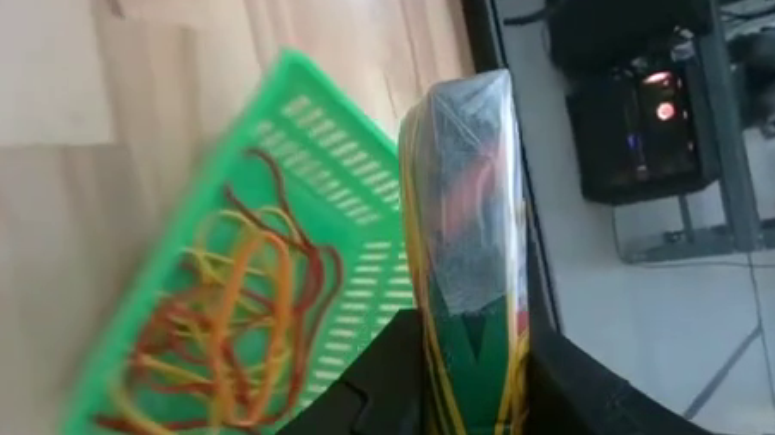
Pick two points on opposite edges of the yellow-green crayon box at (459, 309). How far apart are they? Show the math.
Real size ≈ 1.6 cm
Opposite edges: (420, 312), (527, 305)
Size in pixels = √((527 − 420)² + (312 − 305)²) = 107 px
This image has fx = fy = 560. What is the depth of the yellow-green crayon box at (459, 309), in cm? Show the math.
Distance = focal length × real size / size in pixels = 560 × 1.6 / 107 = 8.4 cm
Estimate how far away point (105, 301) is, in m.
0.203
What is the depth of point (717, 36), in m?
2.141
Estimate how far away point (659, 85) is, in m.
2.181
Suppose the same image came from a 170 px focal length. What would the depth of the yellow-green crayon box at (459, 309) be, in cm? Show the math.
Distance = focal length × real size / size in pixels = 170 × 1.6 / 107 = 2.5 cm
